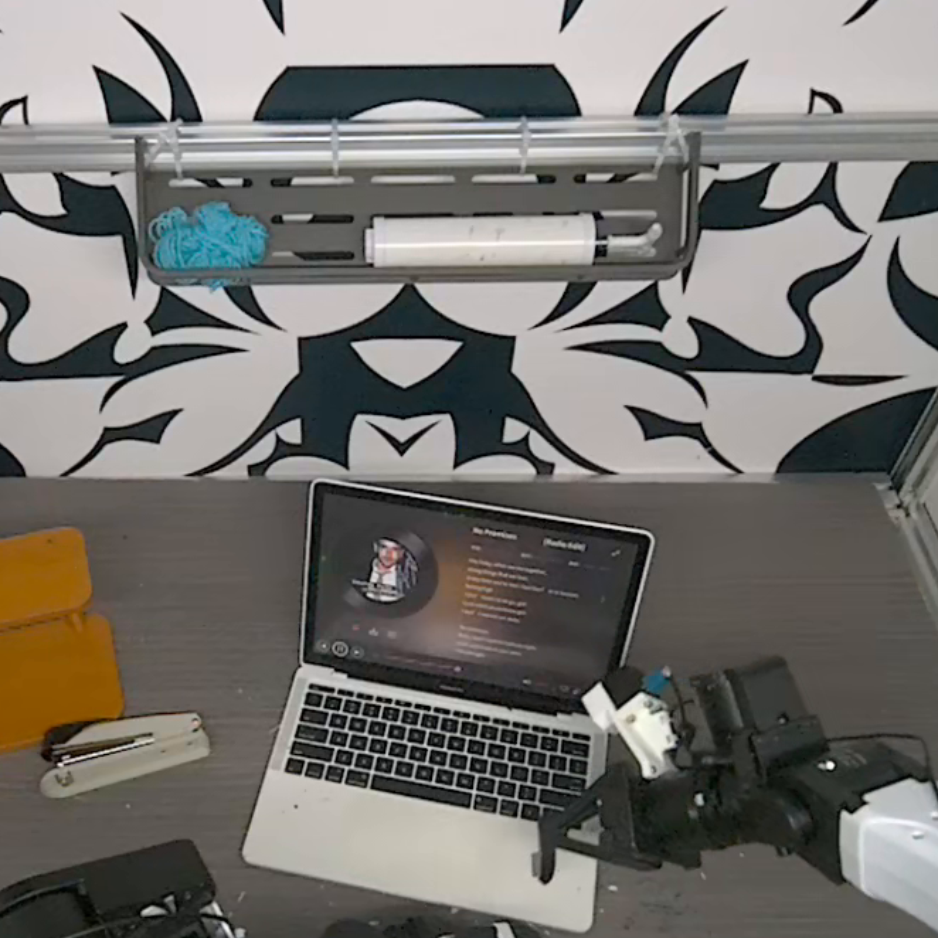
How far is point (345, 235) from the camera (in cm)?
94.3
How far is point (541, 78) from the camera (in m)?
0.920
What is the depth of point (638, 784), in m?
0.759
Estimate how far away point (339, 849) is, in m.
0.945
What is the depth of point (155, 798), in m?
0.975
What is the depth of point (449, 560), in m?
0.959
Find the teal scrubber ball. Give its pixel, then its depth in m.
(211, 240), 0.920 m
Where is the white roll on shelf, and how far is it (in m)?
(394, 240), 0.907 m
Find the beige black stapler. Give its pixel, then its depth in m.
(82, 754), 0.977 m
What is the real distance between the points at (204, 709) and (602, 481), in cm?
54.3
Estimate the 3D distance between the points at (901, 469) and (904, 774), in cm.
74.9
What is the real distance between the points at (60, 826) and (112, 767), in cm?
6.8
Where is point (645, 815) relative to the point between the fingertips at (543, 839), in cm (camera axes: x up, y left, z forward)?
3.5, -5.8, -7.6
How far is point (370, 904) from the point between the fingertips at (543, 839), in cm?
17.4
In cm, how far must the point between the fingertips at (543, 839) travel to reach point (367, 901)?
17.4
